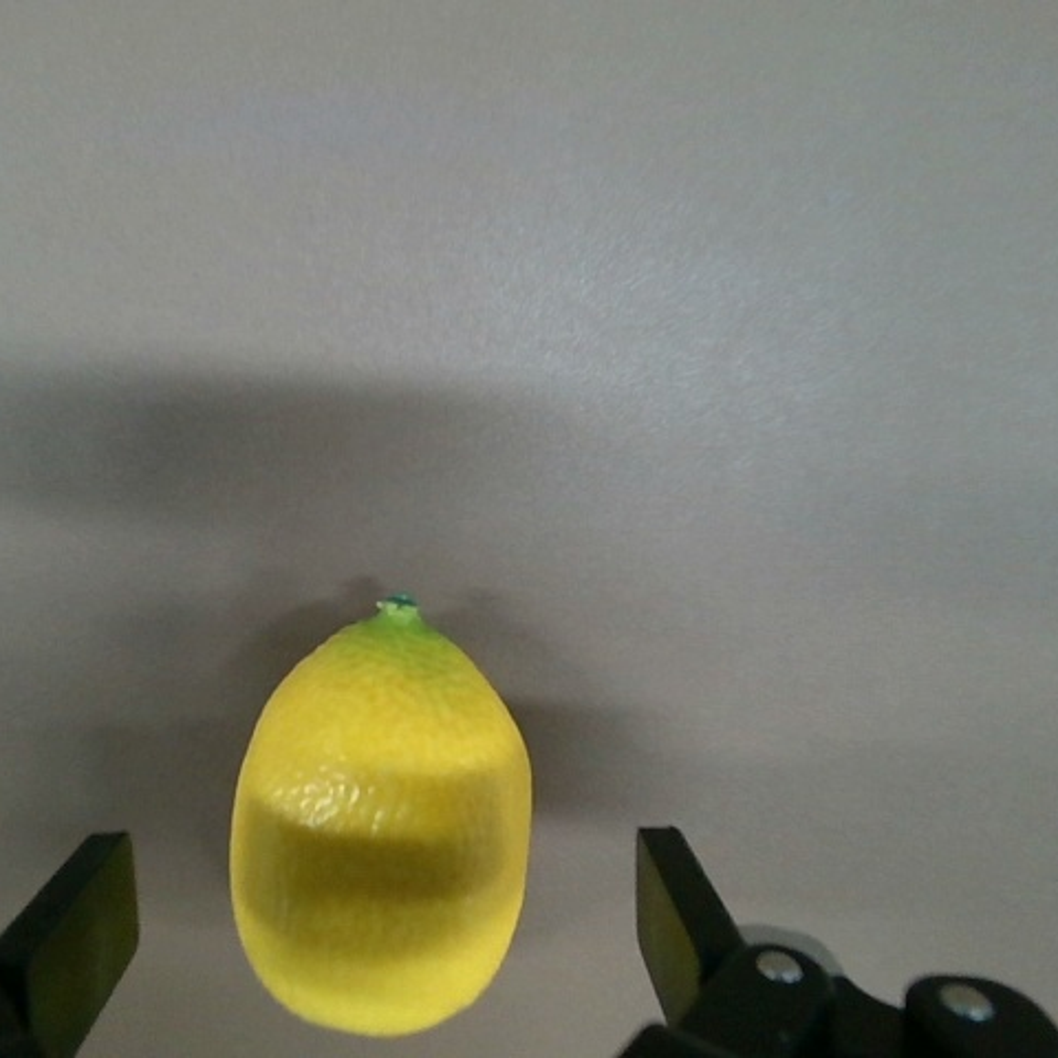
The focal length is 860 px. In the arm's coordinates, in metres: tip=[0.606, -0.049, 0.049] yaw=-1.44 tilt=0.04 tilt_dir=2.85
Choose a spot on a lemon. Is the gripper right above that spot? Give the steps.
Lemon: at (382, 805)
Where the gripper would land: (387, 842)
Error right in the image ≈ 0.000 m
Error up in the image ≈ 0.011 m
Image right, in the arm's axes = (cos(yaw), sin(yaw)) = (cos(-1.44), sin(-1.44)) = (0.130, -0.991)
Image up, in the arm's axes = (-sin(yaw), cos(yaw)) = (0.991, 0.130)
Move = error right * image right + error up * image up = 0.000 * (0.130, -0.991) + 0.011 * (0.991, 0.130) = (0.011, 0.001) m
New position = tip + move = (0.606, -0.049) + (0.011, 0.001) = (0.617, -0.048) m
Distance to move = sqrt(0.011^2 + 0.001^2) = 0.011 m
Lined up (within 0.02 m)? 0.011 < 0.02, so yes
